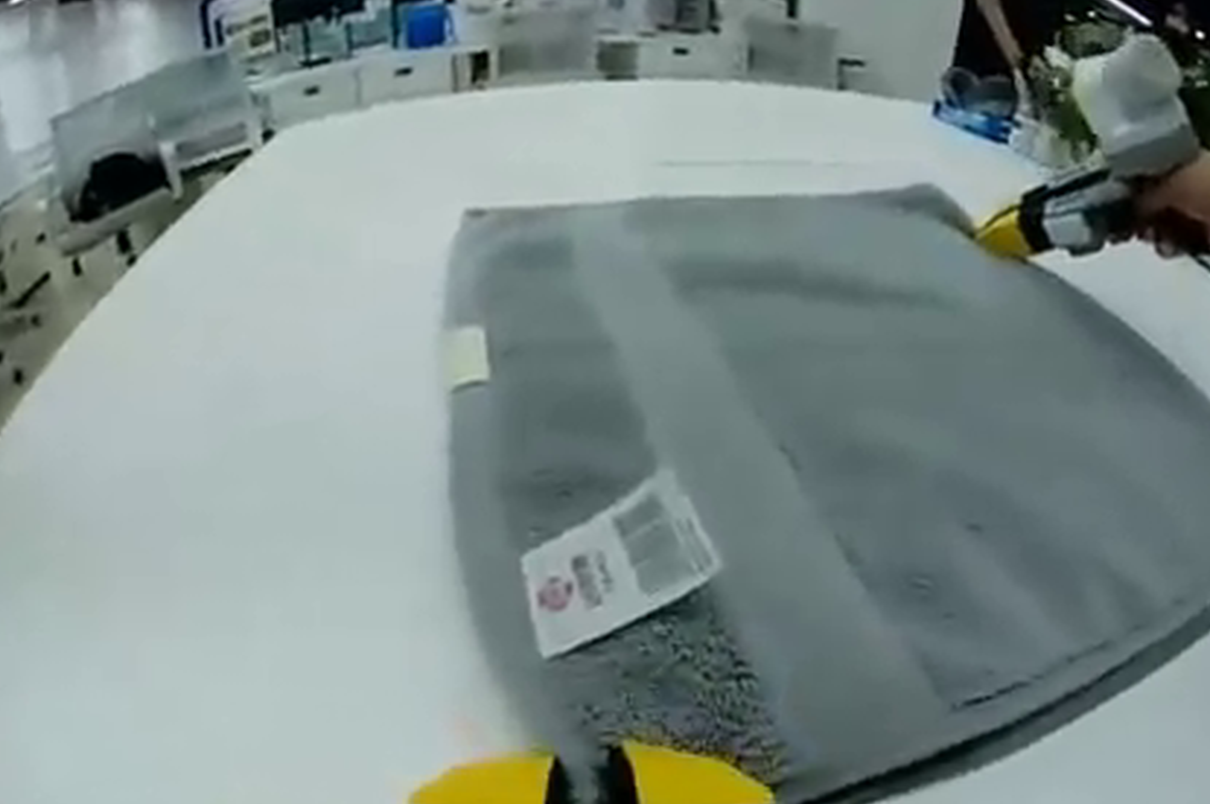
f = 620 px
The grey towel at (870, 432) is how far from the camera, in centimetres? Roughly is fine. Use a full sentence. From where the picture was taken, the grey towel at (870, 432) is about 20 cm away.
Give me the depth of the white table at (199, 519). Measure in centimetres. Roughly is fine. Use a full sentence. Relative to the camera, the white table at (199, 519) sits at a depth of 18 cm.
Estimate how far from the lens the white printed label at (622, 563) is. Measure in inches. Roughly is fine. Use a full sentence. Seen from the camera, the white printed label at (622, 563) lies at a depth of 6 in.
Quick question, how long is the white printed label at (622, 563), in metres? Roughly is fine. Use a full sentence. The longest side of the white printed label at (622, 563) is approximately 0.05 m.
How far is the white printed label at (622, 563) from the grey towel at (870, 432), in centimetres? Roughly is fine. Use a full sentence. The direct distance between the white printed label at (622, 563) and the grey towel at (870, 432) works out to 10 cm.
